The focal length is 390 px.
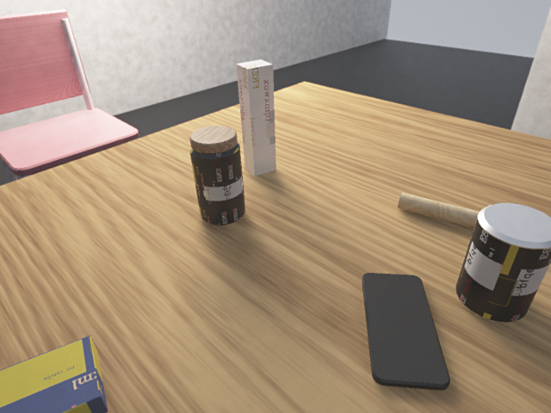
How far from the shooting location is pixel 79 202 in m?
0.64

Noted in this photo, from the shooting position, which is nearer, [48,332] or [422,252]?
[48,332]

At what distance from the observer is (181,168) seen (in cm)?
73.6

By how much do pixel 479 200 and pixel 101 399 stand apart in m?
0.58

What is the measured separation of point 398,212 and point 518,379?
0.28 metres

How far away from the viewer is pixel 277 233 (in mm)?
558

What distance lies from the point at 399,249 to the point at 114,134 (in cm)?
125.0

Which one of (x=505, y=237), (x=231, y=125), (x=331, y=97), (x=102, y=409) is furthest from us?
(x=331, y=97)

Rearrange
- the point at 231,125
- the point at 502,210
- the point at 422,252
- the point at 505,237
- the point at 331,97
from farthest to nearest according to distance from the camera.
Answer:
the point at 331,97 → the point at 231,125 → the point at 422,252 → the point at 502,210 → the point at 505,237

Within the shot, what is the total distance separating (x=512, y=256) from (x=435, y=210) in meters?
0.20

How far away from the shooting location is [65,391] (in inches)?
13.31

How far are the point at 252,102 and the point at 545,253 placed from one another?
1.463 ft

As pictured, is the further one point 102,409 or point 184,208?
point 184,208

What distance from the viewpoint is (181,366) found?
383 millimetres

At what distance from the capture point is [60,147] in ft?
4.49

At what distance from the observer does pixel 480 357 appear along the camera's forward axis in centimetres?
38.2

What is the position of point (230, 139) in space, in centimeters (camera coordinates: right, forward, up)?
(-6.0, 51.5, 8.9)

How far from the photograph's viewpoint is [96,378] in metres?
0.35

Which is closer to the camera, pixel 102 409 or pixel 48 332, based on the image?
pixel 102 409

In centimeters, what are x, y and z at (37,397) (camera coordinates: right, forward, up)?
(-20.5, 33.4, -16.5)

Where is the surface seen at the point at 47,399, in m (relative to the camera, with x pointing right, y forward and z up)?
(-0.195, 0.333, -0.166)

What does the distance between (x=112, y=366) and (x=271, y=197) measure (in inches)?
13.59

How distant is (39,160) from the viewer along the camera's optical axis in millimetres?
1286
